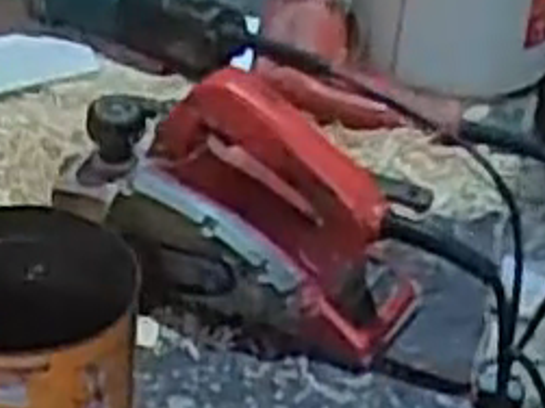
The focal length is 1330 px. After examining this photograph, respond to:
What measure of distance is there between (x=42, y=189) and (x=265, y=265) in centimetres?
25.9

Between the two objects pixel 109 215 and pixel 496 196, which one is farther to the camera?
pixel 496 196

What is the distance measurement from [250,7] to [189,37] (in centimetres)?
6.4

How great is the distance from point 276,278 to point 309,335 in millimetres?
43

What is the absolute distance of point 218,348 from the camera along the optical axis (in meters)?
0.884

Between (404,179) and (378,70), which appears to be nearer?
(404,179)

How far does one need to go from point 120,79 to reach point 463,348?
0.409 m

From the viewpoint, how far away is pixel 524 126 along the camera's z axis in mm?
1069

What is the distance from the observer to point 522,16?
1069 mm

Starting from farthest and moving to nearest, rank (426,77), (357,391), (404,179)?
(426,77), (404,179), (357,391)

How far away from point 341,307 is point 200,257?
0.317ft

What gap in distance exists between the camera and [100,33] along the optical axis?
117.0 cm

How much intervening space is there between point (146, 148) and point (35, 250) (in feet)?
0.592

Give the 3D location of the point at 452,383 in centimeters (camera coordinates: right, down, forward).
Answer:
(11.3, 11.3, 86.3)

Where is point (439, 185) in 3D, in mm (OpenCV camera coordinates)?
(123, -14, 1008)

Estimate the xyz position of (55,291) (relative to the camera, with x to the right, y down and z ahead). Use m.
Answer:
(-0.127, 0.052, 0.771)

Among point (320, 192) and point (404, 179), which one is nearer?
point (320, 192)

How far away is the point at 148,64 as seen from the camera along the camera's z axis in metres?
1.156

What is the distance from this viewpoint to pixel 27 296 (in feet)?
2.508

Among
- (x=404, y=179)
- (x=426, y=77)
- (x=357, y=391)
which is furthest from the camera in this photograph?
(x=426, y=77)

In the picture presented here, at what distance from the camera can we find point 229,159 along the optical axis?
2.918 ft

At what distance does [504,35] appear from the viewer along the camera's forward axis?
108.3 cm

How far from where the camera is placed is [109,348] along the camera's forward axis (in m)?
0.676
